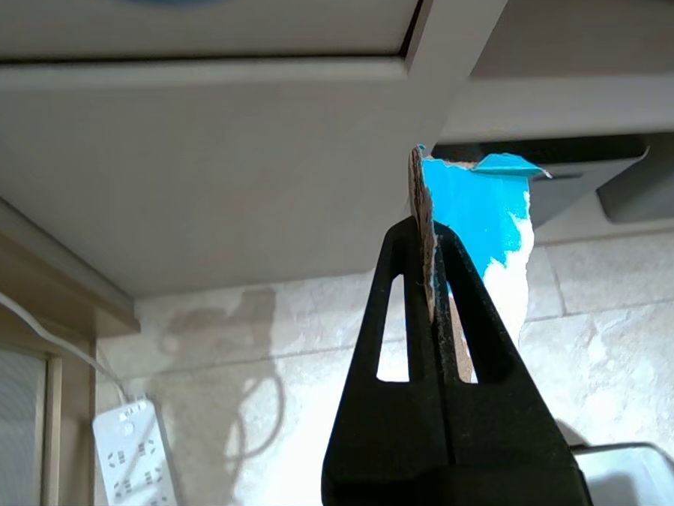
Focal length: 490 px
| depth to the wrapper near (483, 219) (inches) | 5.0 |
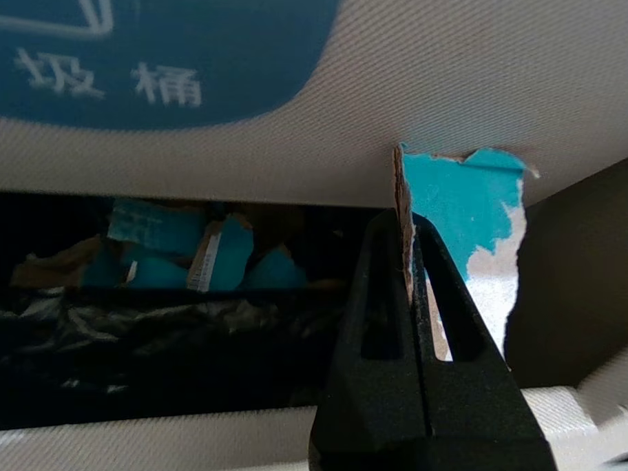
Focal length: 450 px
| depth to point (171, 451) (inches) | 4.7 |
